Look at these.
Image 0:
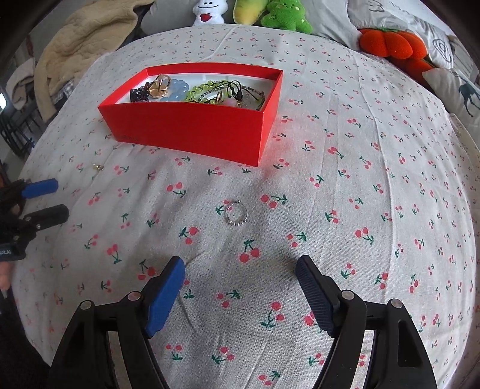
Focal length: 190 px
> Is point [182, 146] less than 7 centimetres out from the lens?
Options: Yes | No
No
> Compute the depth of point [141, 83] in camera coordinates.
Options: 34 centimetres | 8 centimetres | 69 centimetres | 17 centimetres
17 centimetres
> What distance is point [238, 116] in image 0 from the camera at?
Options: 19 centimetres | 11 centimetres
11 centimetres
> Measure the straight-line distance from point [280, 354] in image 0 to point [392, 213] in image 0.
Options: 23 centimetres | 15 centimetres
15 centimetres
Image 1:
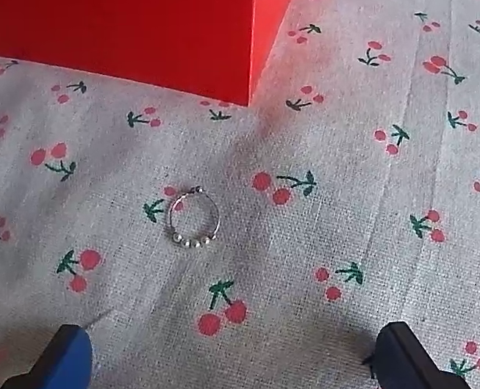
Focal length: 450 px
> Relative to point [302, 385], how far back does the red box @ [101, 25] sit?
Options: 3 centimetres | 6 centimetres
3 centimetres
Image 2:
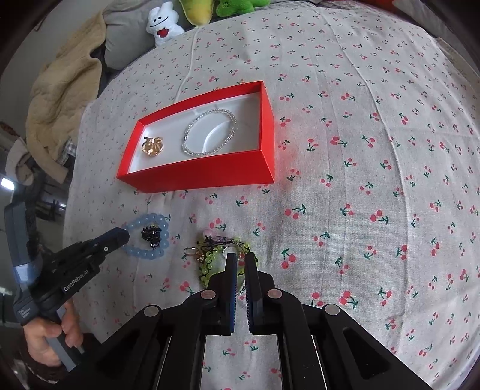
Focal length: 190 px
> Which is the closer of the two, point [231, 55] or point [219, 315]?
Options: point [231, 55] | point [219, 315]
point [219, 315]
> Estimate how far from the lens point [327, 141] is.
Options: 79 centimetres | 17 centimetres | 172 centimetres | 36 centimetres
17 centimetres
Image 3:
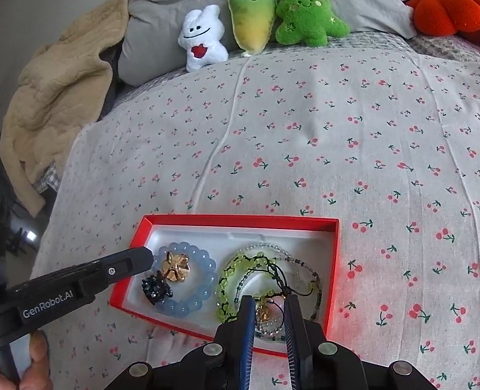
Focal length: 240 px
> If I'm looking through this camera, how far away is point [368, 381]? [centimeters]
5 centimetres
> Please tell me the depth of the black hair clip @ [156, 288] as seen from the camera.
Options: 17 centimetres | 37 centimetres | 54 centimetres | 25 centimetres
17 centimetres
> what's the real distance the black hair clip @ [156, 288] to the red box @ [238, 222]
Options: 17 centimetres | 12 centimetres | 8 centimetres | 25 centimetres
8 centimetres
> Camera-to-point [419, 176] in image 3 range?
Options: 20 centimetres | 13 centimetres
20 centimetres
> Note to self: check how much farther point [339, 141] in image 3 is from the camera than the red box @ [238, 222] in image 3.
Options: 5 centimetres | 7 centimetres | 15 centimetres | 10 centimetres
7 centimetres
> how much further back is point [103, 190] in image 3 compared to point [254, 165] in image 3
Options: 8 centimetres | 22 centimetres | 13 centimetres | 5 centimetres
13 centimetres
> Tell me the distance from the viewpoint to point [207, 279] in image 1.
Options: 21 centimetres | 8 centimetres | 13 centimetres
13 centimetres
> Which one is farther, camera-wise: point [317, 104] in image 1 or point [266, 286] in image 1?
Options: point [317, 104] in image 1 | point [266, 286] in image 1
point [317, 104] in image 1
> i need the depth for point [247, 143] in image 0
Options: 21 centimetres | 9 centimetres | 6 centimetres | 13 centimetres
13 centimetres
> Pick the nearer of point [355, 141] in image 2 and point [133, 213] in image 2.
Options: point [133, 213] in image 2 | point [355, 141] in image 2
point [355, 141] in image 2
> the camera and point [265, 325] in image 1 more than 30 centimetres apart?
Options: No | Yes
No
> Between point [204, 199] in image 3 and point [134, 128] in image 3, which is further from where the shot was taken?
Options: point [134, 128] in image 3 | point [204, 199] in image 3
point [134, 128] in image 3
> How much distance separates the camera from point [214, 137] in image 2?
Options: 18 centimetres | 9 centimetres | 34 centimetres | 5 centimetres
18 centimetres
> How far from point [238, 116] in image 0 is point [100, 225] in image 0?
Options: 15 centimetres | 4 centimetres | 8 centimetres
15 centimetres
